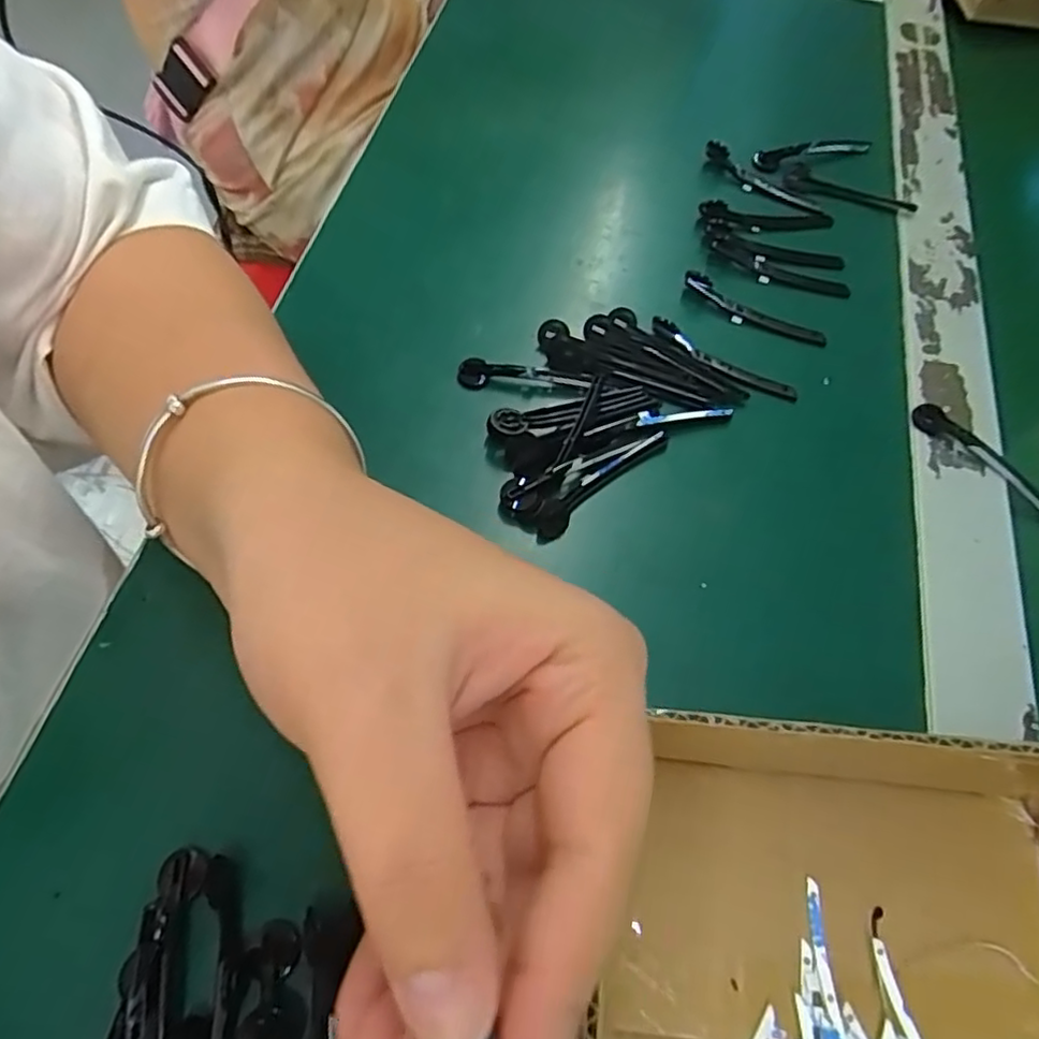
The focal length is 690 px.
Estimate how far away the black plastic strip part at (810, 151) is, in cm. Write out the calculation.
Endpoints: (752, 164), (870, 143)
Real size: about 6.9 cm
Size in pixels = sqrt((870 - 752)^2 + (164 - 143)^2) = 120 px
Depth = focal length * real size / size in pixels = 690 * 6.9 / 120 = 39.7 cm
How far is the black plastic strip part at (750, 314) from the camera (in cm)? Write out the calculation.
Endpoints: (684, 278), (824, 347)
Real size: about 7.5 cm
Size in pixels = sqrt((824 - 684)^2 + (347 - 278)^2) = 156 px
Depth = focal length * real size / size in pixels = 690 * 7.5 / 156 = 33.2 cm
